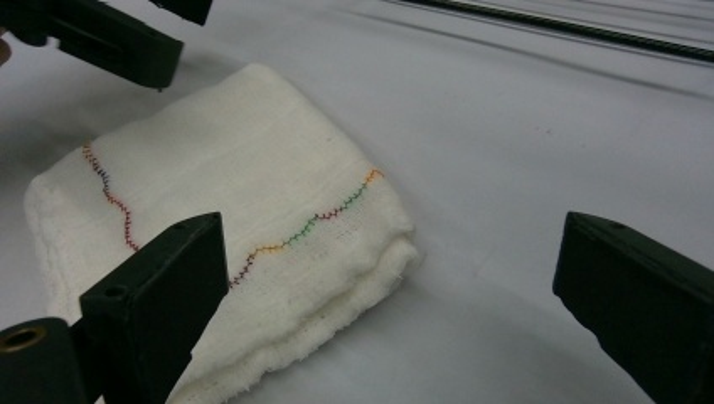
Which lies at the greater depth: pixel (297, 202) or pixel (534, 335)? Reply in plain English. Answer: Between pixel (297, 202) and pixel (534, 335), the one lying at greater depth is pixel (297, 202).
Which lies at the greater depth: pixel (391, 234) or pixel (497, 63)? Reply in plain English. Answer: Between pixel (391, 234) and pixel (497, 63), the one lying at greater depth is pixel (497, 63).
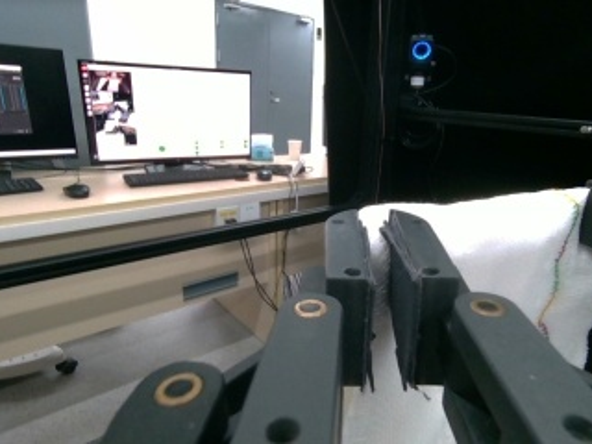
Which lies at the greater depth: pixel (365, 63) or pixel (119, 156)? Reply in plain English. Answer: Between pixel (365, 63) and pixel (119, 156), the one lying at greater depth is pixel (119, 156).
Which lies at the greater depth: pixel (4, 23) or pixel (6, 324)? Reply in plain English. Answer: Between pixel (4, 23) and pixel (6, 324), the one lying at greater depth is pixel (4, 23).
